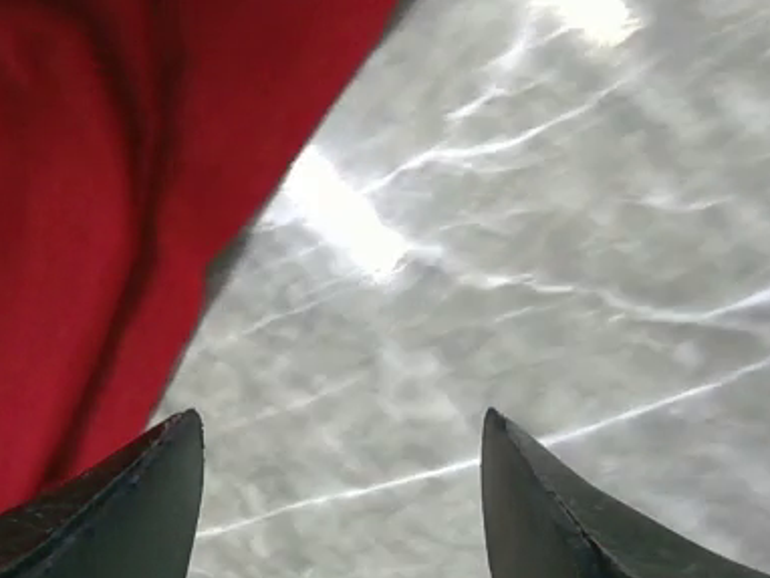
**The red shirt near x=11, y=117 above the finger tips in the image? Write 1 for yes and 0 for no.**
1

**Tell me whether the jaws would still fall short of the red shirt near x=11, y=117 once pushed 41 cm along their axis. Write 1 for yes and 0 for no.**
0

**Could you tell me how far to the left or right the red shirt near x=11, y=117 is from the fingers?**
Left by 14.2 cm

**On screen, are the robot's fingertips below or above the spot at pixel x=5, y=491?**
Above

